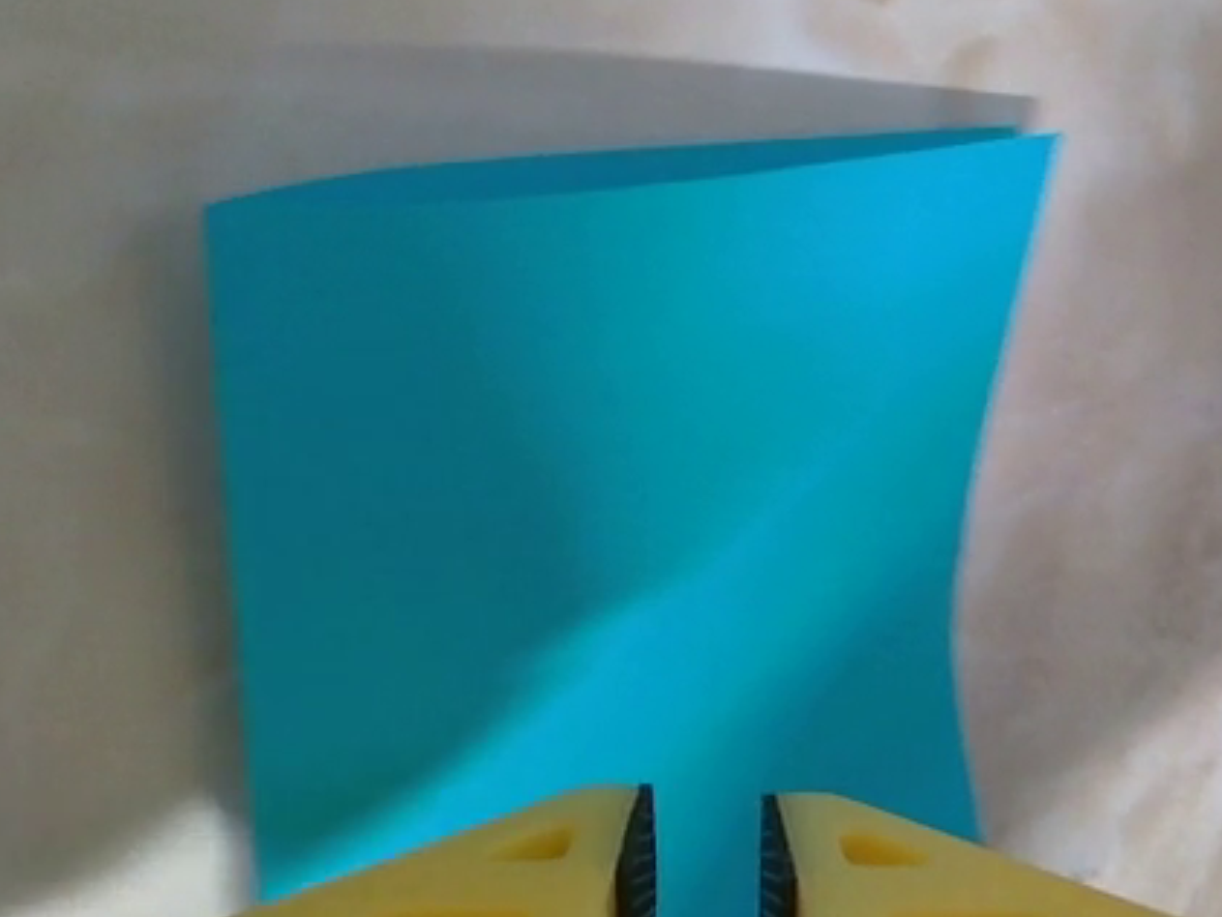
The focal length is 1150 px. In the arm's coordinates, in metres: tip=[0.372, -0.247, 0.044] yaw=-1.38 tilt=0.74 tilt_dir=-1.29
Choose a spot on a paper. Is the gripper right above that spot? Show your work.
Paper: at (599, 433)
Going straight down, the gripper lands at: (535, 704)
Error right in the picture ≈ 0.007 m
Error up in the picture ≈ 0.027 m
Picture right, in the arm's axes = (cos(yaw), sin(yaw)) = (cos(-1.38), sin(-1.38)) = (0.190, -0.982)
Picture up, in the arm's axes = (-sin(yaw), cos(yaw)) = (0.982, 0.190)
Move = error right · picture right + error up · picture up = 0.007 · (0.190, -0.982) + 0.027 · (0.982, 0.190) = (0.028, -0.002) m
Target = tip + move = (0.372, -0.247) + (0.028, -0.002) = (0.400, -0.249) m
Length of the move = √(0.028² + (-0.002)²) = 0.028 m
Lined up (within 0.02 m)? 0.028 ≥ 0.02, so no
